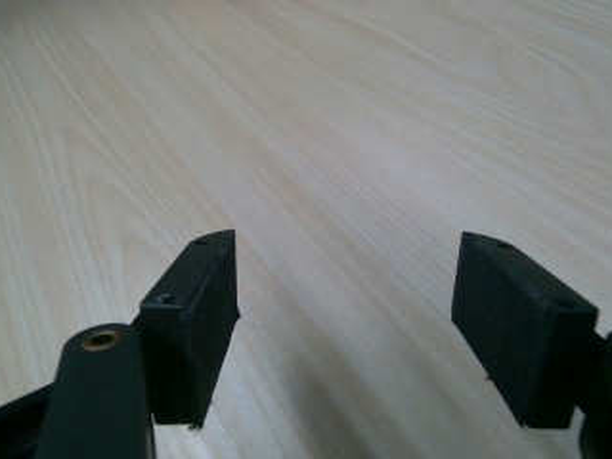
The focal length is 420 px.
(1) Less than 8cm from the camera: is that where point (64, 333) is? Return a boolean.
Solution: false
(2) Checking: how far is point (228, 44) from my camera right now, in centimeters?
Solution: ~22.7cm
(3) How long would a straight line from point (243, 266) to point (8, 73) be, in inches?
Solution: ~8.5in
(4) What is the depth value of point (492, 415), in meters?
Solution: ~0.109m
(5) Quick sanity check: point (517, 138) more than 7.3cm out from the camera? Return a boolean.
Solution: true
